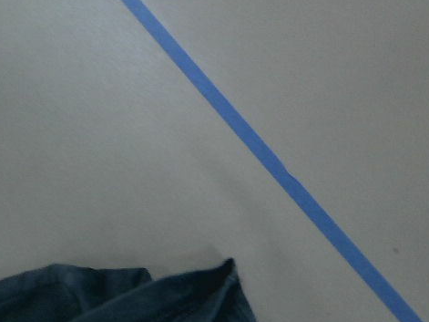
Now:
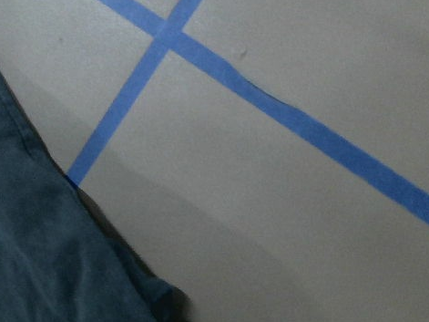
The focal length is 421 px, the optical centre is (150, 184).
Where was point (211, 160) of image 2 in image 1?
out of view
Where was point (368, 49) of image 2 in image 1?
out of view
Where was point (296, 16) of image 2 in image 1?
out of view
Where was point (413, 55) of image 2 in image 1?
out of view
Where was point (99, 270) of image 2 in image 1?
out of view
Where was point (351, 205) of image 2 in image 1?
out of view
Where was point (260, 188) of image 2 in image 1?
out of view
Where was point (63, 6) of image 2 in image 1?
[338, 286]
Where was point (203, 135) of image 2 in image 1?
out of view
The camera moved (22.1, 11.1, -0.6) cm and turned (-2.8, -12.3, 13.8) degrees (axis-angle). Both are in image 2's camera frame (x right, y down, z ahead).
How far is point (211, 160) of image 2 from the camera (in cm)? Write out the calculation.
Same point in image 1: out of view, so can't triangulate
Depth ~ 19.9 cm
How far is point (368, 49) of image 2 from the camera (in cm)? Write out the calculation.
Same point in image 1: out of view, so can't triangulate
Depth ~ 17.6 cm
